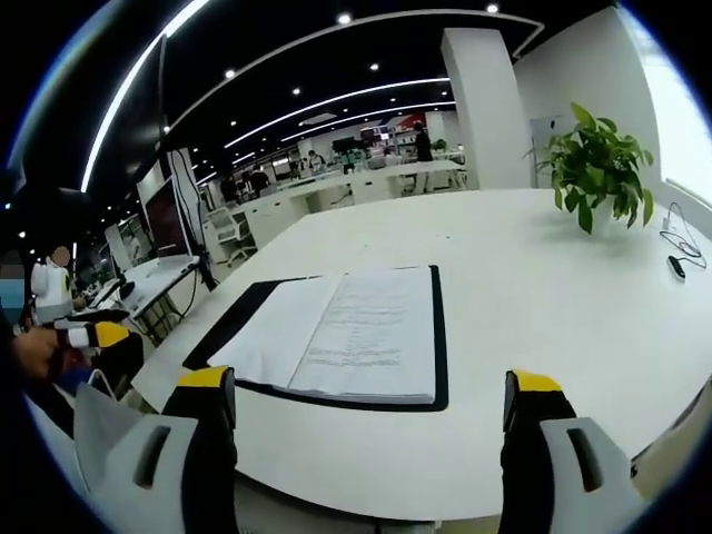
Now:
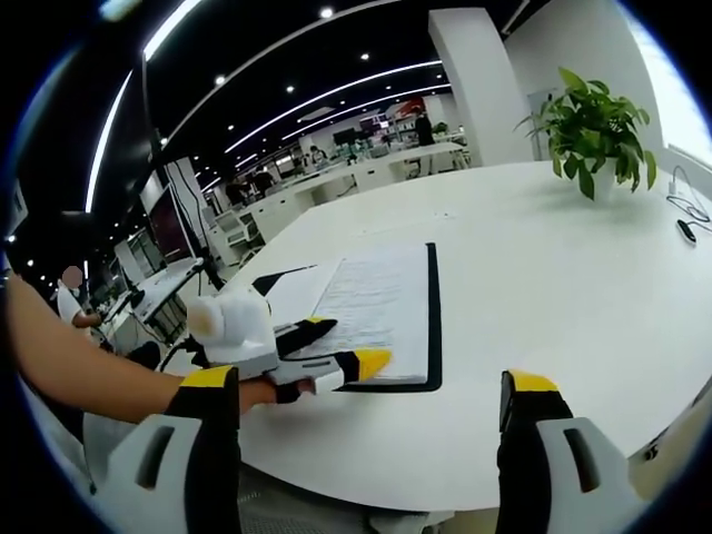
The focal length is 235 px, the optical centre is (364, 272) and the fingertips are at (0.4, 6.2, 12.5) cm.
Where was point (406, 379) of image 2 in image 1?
[413, 399]
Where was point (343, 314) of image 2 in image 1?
[348, 330]
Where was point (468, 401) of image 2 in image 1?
[472, 419]
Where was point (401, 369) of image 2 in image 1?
[408, 388]
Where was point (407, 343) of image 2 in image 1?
[414, 364]
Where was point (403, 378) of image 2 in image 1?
[410, 398]
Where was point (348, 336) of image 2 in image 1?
[354, 353]
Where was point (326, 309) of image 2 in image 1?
[331, 324]
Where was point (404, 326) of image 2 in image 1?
[411, 347]
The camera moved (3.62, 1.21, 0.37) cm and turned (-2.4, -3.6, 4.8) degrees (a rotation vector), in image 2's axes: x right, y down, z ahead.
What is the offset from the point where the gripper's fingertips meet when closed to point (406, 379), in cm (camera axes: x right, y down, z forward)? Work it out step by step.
Same point in image 1: (413, 399)
Lens distortion: too large to triangulate
Depth by eye ≈ 22.4 cm
Right of the camera ≈ 4.3 cm
Down from the camera ≈ 11.1 cm
Offset = (right, down, depth) − fingertips = (4.3, 11.1, 22.4) − (0.4, 6.2, 12.5) = (3.9, 4.9, 9.9) cm
Is that point where the fingertips would close? no
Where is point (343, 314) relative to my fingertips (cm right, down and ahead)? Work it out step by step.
Same point in image 1: (348, 330)
Lens distortion: small
Corrected for the turn = (348, 330) rotated by (2.4, 3.6, -4.8) degrees = (367, 320)
Parallax in x = 367 − 343 = 24 px
Pixels from centre = 367 − 364 = 3 px
Depth = (focal length × move right − pixels from centre × move ahead) / parallax = (235 × 3.62 − 3 × 0.37) / 24 = (850.7 − 1.11) / 24 = 849.59 / 24 = 35.4 cm
Right of the camera = (x − centre x) × depth / focal length = (343 − 364) × 35.4 / 235 = -3.2 cm
Down from the camera = (y − centre y) × depth / focal length = (314 − 272) × 35.4 / 235 = 6.3 cm
Offset = (right, down, depth) − fingertips = (-3.2, 6.3, 35.4) − (0.4, 6.2, 12.5) = (-3.6, 0.1, 22.9) cm
Is that point where the fingertips would close? no
